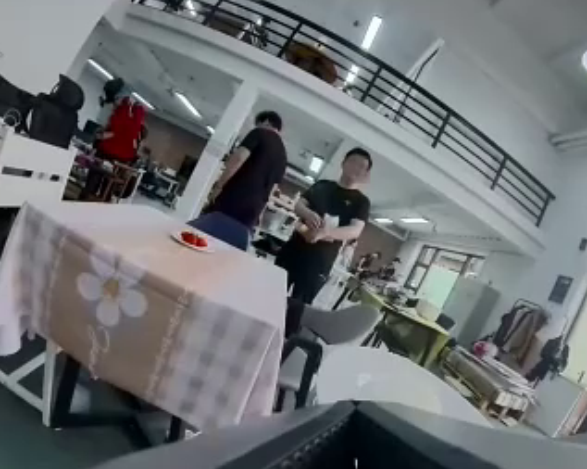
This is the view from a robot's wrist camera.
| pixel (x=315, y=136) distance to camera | 4.313 m |
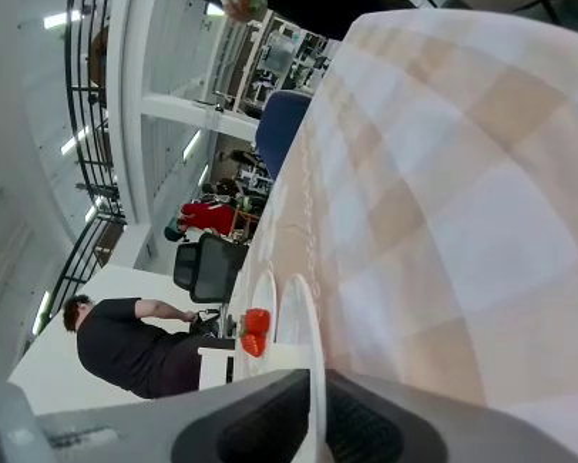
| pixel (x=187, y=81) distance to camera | 3.124 m |
